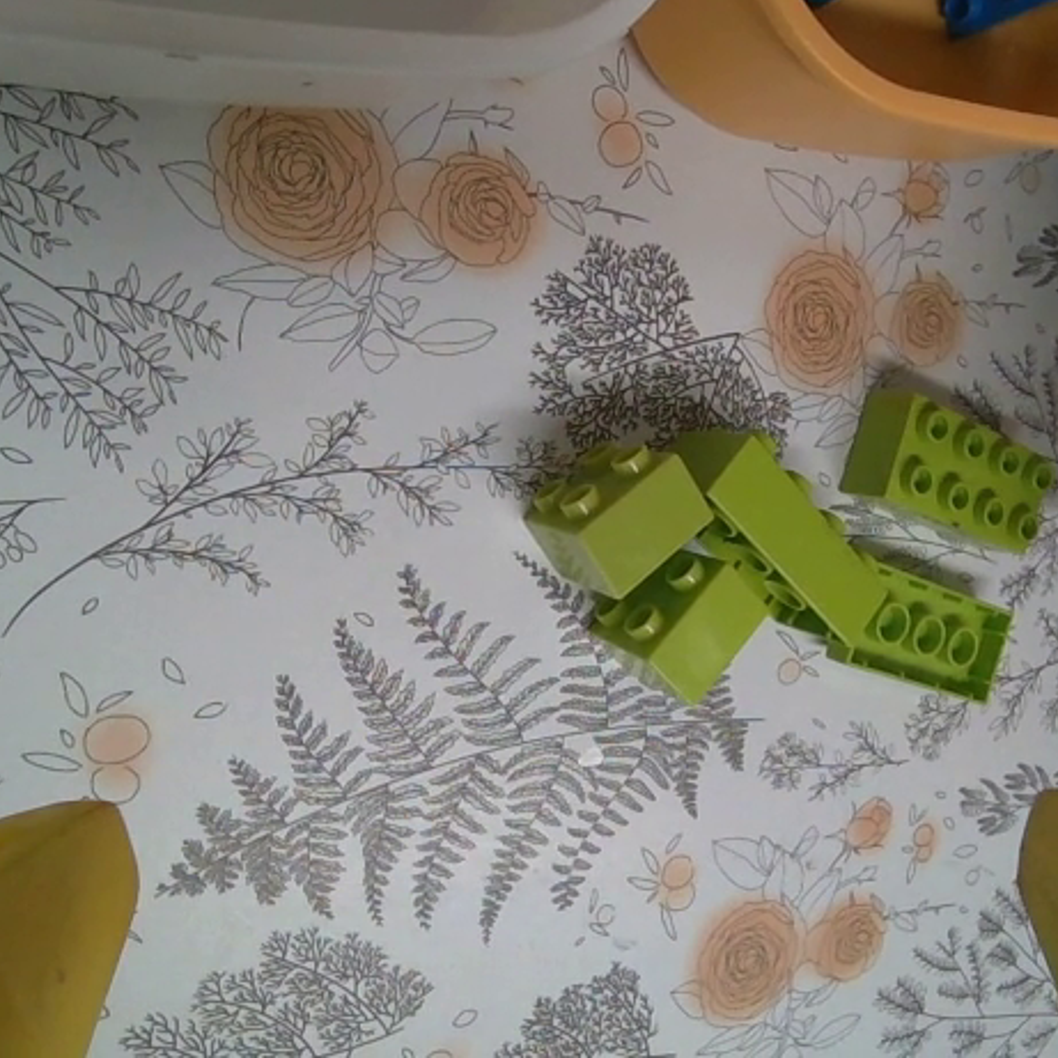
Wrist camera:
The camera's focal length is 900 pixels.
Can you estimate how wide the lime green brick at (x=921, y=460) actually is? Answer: 1.2 inches
